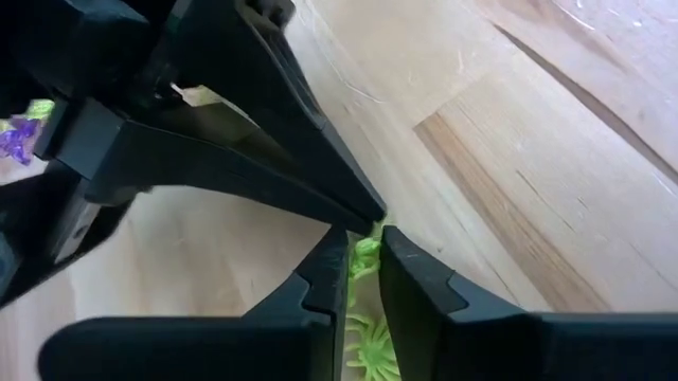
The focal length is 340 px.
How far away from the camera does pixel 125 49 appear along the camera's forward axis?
0.267 feet

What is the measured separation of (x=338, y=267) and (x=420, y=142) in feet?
0.198

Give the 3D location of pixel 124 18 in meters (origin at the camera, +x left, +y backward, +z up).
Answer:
(0.048, -0.076, 0.038)

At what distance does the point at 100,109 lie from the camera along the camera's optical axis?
8.3 cm

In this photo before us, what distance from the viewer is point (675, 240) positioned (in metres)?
0.084

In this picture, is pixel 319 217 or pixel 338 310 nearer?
pixel 338 310

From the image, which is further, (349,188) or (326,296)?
(349,188)

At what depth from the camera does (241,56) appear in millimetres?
84

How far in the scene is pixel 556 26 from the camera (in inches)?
4.34

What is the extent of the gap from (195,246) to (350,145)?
79 mm

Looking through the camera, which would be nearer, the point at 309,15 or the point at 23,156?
the point at 309,15

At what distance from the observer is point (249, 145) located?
0.104 metres

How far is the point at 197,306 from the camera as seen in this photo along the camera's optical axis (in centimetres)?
13.7

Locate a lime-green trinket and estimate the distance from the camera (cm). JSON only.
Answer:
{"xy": [364, 255], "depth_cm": 11.1}

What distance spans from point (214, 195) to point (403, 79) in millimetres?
92

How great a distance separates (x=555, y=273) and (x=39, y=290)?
23.6cm

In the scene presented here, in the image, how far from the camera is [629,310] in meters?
0.084

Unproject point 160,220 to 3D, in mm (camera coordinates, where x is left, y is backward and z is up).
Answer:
(82, -159, -15)
